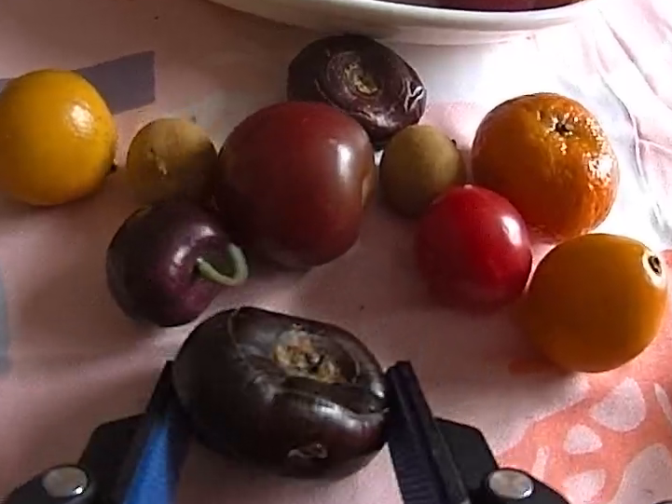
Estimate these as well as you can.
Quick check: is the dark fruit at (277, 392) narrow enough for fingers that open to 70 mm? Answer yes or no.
yes
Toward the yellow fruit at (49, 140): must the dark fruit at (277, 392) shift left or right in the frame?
left
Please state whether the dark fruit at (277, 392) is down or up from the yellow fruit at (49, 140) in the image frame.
down
